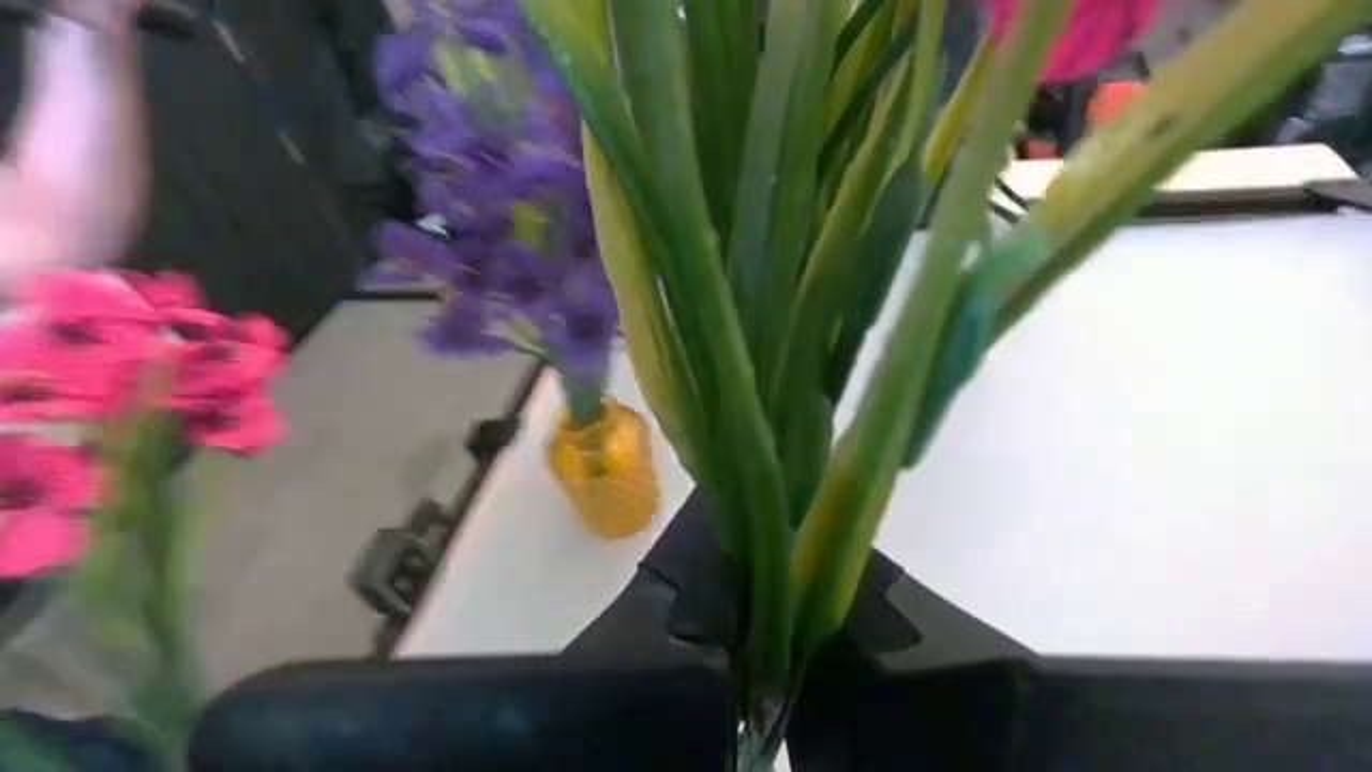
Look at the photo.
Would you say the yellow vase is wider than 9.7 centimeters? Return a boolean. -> False
